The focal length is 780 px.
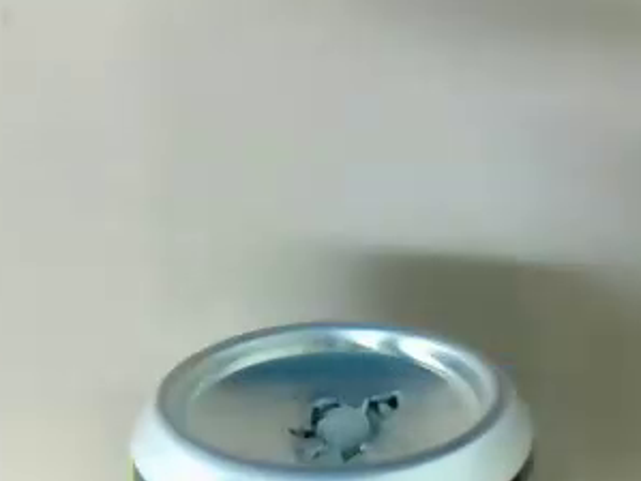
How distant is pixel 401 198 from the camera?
15.8cm

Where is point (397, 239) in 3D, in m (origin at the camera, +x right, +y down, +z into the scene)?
(0.016, 0.000, 0.160)

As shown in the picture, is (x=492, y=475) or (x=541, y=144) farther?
(x=541, y=144)

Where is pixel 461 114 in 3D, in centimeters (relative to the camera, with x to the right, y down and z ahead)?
(2.8, -2.5, 15.2)

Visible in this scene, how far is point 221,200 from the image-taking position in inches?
6.68

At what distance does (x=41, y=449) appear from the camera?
196mm

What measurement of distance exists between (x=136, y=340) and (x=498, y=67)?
10.3 centimetres

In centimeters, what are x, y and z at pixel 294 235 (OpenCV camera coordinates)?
(-0.5, -0.1, 16.6)

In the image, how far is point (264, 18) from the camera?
0.527ft

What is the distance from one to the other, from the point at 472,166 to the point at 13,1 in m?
0.117

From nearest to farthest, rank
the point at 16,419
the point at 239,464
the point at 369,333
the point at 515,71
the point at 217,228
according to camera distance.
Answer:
the point at 239,464, the point at 369,333, the point at 515,71, the point at 217,228, the point at 16,419

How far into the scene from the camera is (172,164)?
0.564ft

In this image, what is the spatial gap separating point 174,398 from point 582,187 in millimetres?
87

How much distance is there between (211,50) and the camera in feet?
0.542

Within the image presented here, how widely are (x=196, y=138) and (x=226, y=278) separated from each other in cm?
3.1

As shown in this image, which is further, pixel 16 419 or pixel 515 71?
pixel 16 419

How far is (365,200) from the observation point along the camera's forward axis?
0.526 ft

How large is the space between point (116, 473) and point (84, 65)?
0.102 m

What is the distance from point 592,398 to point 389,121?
2.76 inches

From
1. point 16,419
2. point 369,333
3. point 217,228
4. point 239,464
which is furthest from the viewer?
point 16,419

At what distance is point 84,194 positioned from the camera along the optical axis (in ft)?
0.590

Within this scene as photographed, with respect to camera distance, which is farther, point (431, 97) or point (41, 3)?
point (41, 3)

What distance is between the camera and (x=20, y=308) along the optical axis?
19.1 centimetres
